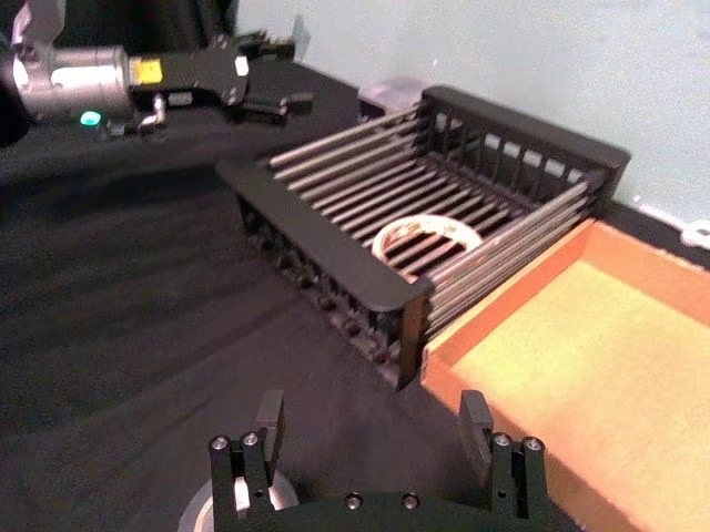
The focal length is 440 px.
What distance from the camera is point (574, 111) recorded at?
1.471 ft

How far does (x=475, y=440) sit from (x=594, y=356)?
0.185 meters

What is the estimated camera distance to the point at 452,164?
47.2 cm

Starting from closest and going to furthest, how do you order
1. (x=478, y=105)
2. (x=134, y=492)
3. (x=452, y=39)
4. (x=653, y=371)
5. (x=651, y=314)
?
(x=134, y=492)
(x=653, y=371)
(x=651, y=314)
(x=478, y=105)
(x=452, y=39)

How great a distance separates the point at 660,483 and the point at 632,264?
0.564 ft

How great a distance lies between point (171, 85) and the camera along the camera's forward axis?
1.210 ft

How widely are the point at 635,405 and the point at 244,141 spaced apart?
511 millimetres

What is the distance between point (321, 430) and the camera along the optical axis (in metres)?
0.270

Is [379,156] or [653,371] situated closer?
[653,371]

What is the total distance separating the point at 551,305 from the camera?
1.097 ft

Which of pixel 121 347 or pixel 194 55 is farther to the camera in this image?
pixel 194 55

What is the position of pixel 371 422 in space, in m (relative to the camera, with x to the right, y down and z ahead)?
(0.008, 0.094, 0.272)

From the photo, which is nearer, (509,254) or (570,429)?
(570,429)

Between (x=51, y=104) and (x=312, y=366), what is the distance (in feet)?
0.986

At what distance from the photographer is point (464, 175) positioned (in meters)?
0.459

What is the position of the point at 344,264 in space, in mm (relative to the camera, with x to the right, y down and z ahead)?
(-8, -5, 253)

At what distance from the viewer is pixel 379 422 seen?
272mm

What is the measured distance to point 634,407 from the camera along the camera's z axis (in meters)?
0.270

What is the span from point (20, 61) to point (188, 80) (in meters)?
0.121

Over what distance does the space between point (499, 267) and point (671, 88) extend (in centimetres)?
23.6

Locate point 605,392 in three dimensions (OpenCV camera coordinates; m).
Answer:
(0.159, 0.077, 0.278)

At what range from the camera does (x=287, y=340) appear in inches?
12.76

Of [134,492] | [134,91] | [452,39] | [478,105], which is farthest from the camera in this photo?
[452,39]
